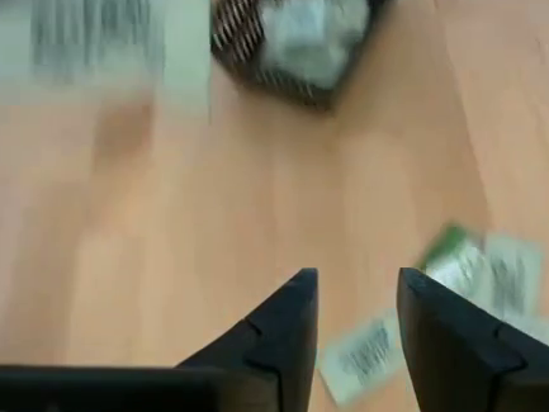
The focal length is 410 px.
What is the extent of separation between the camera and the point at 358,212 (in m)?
0.272

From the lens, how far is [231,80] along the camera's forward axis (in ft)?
1.104

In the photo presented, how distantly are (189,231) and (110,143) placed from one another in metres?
0.105

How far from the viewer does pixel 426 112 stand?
29.2 cm

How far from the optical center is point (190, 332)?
26.0cm

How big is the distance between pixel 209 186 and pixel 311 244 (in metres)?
0.086

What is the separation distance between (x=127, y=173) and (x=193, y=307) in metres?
0.119

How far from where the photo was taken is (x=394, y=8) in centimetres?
33.5

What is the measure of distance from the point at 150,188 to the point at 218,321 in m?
0.113

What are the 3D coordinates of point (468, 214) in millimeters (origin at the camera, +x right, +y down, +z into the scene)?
(126, 6, 256)

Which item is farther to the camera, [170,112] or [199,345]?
[170,112]

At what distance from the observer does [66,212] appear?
1.032ft

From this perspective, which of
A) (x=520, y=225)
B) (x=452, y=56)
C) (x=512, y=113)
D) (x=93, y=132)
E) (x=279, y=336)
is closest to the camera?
(x=279, y=336)

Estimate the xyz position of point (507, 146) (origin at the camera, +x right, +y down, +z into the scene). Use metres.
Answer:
(0.160, -0.041, 0.269)

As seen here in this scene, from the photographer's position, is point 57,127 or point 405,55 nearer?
point 405,55

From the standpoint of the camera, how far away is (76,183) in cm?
32.4

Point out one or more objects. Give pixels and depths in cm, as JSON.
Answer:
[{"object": "loose sachets", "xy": [482, 269], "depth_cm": 24.0}]

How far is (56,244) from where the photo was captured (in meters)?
0.305
